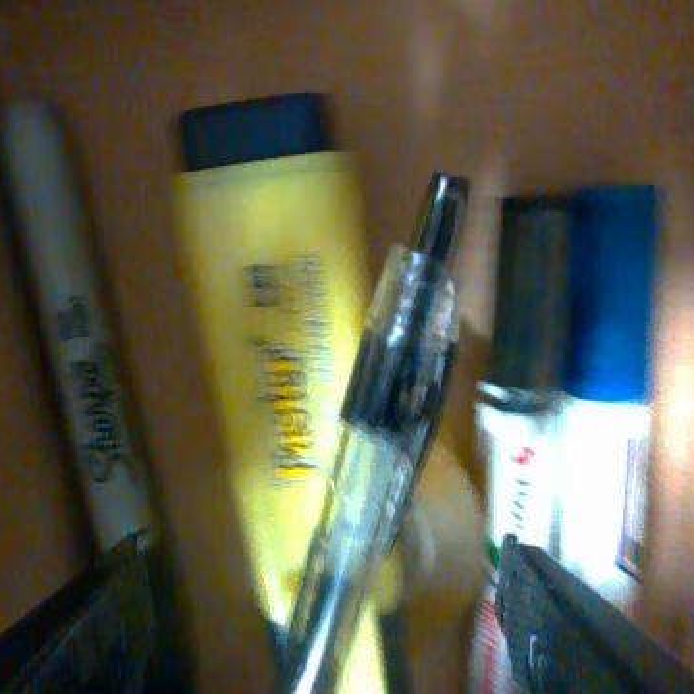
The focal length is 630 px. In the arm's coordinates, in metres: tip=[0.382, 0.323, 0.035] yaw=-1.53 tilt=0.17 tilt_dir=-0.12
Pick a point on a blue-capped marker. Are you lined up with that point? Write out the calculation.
Blue-capped marker: pixel (610, 367)
Going straight down, the gripper lands at: (325, 464)
Offset right in the picture ≈ 0.050 m
Offset up in the picture ≈ 0.026 m
Picture right, in the arm's axes = (cos(yaw), sin(yaw)) = (cos(-1.53), sin(-1.53)) = (0.041, -0.999)
Picture up, in the arm's axes = (-sin(yaw), cos(yaw)) = (0.999, 0.041)
Move = offset right · picture right + offset up · picture up = 0.050 · (0.041, -0.999) + 0.026 · (0.999, 0.041) = (0.028, -0.049) m
Target = tip + move = (0.382, 0.323) + (0.028, -0.049) = (0.410, 0.274) m
Distance to move = √(0.028² + (-0.049)²) = 0.056 m
Lined up (within 0.02 m)? 0.056 ≥ 0.02, so no
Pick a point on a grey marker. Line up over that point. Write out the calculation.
Grey marker: pixel (76, 388)
Going straight down, the gripper lands at: (325, 464)
Offset right in the picture ≈ -0.046 m
Offset up in the picture ≈ 0.021 m
Picture right, in the arm's axes = (cos(yaw), sin(yaw)) = (cos(-1.53), sin(-1.53)) = (0.041, -0.999)
Picture up, in the arm's axes = (-sin(yaw), cos(yaw)) = (0.999, 0.041)
Move = offset right · picture right + offset up · picture up = -0.046 · (0.041, -0.999) + 0.021 · (0.999, 0.041) = (0.019, 0.047) m
Target = tip + move = (0.382, 0.323) + (0.019, 0.047) = (0.401, 0.370) m
Distance to move = √(0.019² + 0.047²) = 0.051 m
Already lined up (within 0.02 m)? 0.051 ≥ 0.02, so no
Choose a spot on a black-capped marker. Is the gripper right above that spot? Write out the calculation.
Black-capped marker: pixel (529, 328)
Going straight down, the gripper lands at: (325, 464)
Offset right in the picture ≈ 0.036 m
Offset up in the picture ≈ 0.033 m
Picture right, in the arm's axes = (cos(yaw), sin(yaw)) = (cos(-1.53), sin(-1.53)) = (0.041, -0.999)
Picture up, in the arm's axes = (-sin(yaw), cos(yaw)) = (0.999, 0.041)
Move = offset right · picture right + offset up · picture up = 0.036 · (0.041, -0.999) + 0.033 · (0.999, 0.041) = (0.034, -0.035) m
Target = tip + move = (0.382, 0.323) + (0.034, -0.035) = (0.416, 0.288) m
Distance to move = √(0.034² + (-0.035)²) = 0.049 m
Lined up (within 0.02 m)? 0.049 ≥ 0.02, so no
